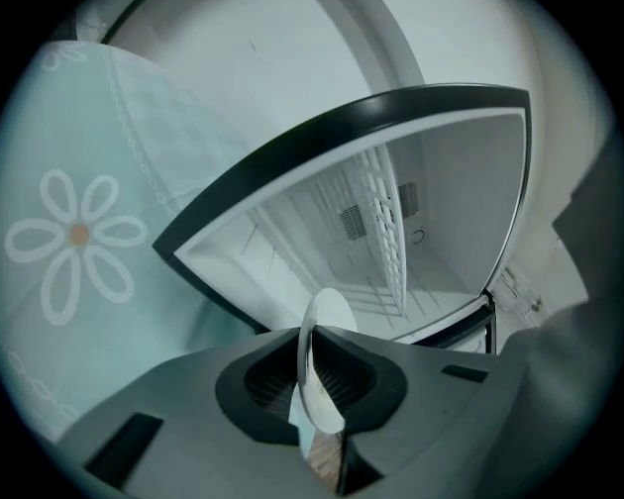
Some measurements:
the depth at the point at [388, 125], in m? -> 0.07m
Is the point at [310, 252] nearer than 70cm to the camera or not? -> yes
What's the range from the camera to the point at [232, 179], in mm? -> 85mm
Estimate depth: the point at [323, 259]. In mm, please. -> 382mm
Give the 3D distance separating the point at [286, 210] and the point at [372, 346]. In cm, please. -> 27cm
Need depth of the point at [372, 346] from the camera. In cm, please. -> 7cm
